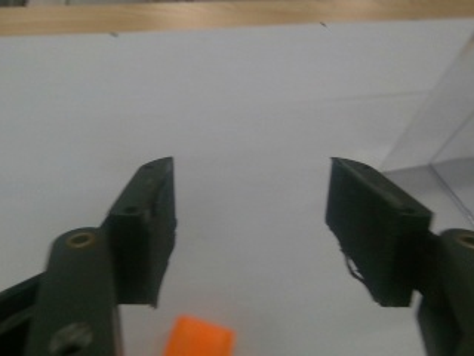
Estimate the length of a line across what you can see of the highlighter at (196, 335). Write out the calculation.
Actual span ≈ 2.5 cm
Opposite edges: (169, 335), (234, 335)
Apparent span = 234 - 169 = 65 px
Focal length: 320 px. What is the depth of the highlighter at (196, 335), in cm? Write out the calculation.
Distance = focal length · actual span / apparent span = 320 · 2.5 / 65 = 12.3 cm
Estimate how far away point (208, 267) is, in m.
0.155
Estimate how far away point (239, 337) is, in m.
0.137
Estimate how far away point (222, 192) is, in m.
0.184
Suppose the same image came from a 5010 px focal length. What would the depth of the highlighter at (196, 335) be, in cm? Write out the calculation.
Distance = focal length · actual span / apparent span = 5010 · 2.5 / 65 = 192.7 cm
